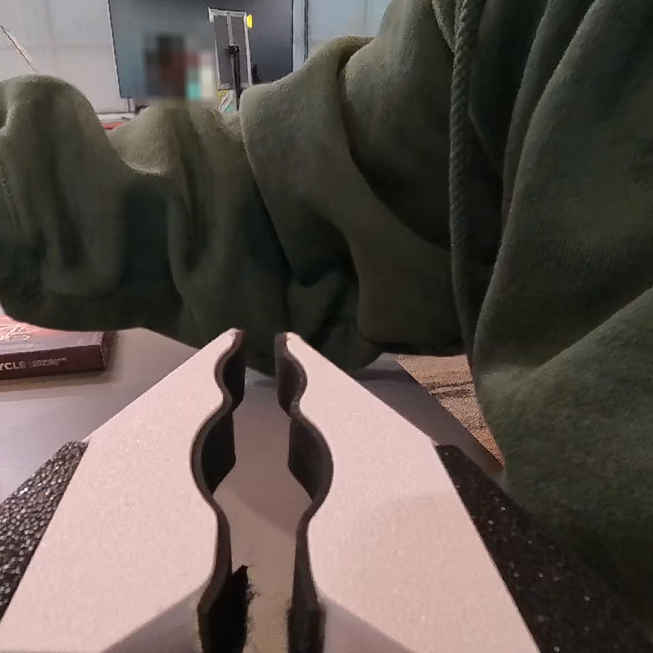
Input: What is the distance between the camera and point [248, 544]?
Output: About 236 millimeters
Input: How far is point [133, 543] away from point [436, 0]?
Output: About 268 millimeters
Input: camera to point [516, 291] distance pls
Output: About 227 millimeters
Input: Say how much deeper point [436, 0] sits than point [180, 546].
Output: About 197 millimeters
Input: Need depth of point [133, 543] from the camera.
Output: About 71 millimeters
